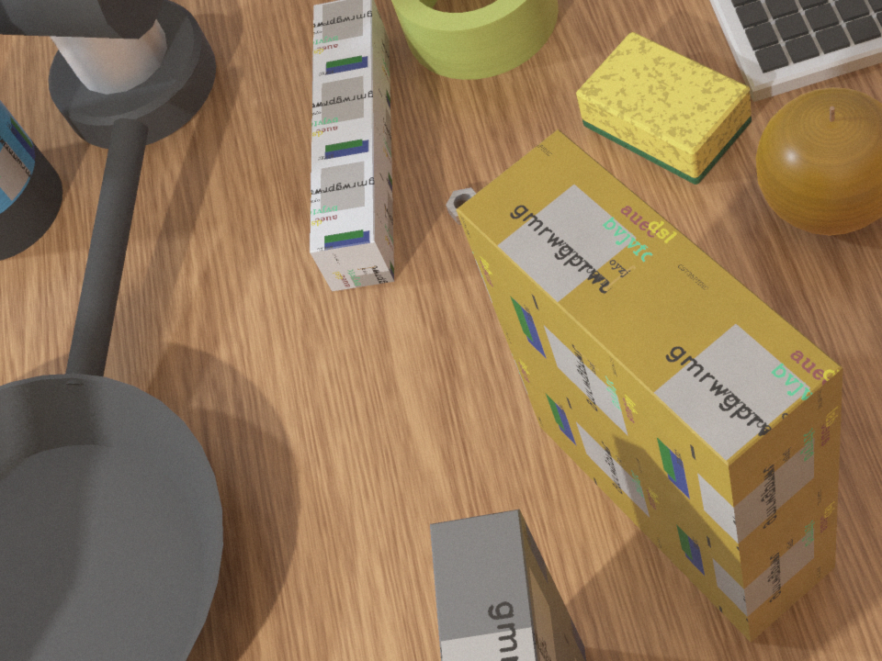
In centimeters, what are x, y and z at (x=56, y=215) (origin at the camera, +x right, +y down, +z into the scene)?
(-26.0, -7.8, 93.3)

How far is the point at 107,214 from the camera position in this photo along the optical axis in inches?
33.01

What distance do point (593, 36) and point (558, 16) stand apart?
0.031 metres

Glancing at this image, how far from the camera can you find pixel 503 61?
89.7cm

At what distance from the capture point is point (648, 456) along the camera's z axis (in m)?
0.600

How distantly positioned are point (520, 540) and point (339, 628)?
0.755 feet

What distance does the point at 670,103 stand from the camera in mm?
820

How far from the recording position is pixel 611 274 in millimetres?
555

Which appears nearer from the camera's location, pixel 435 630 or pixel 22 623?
pixel 435 630

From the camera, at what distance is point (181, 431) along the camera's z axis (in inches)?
30.48

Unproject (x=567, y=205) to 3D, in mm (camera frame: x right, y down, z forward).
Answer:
(53, -52, 576)

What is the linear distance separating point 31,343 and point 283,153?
204mm

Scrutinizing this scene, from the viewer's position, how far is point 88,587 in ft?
2.568

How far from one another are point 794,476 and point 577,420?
138 mm

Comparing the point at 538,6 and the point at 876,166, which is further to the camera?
the point at 538,6

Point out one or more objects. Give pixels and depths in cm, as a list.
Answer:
- sponge [665,106]: 81.9 cm

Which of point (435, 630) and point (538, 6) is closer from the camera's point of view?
point (435, 630)

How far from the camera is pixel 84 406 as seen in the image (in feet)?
2.675
